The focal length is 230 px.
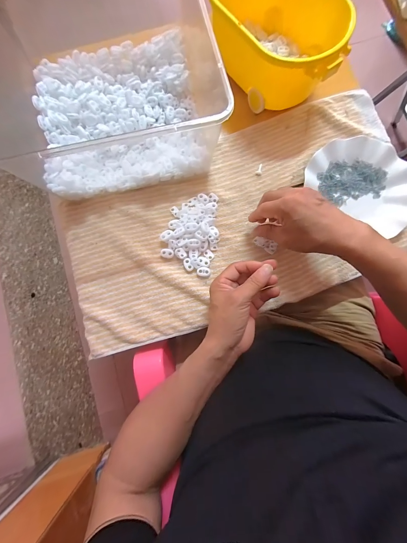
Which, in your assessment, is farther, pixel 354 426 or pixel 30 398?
pixel 30 398

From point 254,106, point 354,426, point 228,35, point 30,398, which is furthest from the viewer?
point 30,398

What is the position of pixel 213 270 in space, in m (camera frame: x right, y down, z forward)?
(0.017, -0.002, 0.376)

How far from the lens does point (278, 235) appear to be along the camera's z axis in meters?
0.321

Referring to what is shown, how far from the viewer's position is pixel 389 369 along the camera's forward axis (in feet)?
1.250

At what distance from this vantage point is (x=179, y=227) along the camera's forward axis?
1.226 feet

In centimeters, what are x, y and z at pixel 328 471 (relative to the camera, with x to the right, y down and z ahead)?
(11.2, 17.9, 20.2)

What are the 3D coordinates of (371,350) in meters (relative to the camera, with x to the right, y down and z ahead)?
(0.288, 0.136, 0.388)

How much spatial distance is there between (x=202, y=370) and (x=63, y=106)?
0.477 metres

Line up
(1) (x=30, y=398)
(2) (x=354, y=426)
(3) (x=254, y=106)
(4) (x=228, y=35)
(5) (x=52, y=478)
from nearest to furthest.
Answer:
(2) (x=354, y=426), (4) (x=228, y=35), (3) (x=254, y=106), (5) (x=52, y=478), (1) (x=30, y=398)

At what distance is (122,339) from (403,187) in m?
0.531

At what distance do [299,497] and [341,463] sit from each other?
47 millimetres

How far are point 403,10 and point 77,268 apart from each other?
0.810 m

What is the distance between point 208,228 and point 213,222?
0.052ft

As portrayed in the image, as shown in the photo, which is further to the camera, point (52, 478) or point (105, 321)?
point (52, 478)

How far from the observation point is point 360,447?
208 mm

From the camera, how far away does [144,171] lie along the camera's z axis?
0.368 m

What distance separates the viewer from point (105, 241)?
0.381 metres

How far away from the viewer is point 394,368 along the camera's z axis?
38.2 cm

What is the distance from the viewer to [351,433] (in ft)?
0.721

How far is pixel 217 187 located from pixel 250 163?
0.257 ft

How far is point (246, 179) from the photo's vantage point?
1.321ft

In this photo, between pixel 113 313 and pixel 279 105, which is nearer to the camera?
pixel 113 313
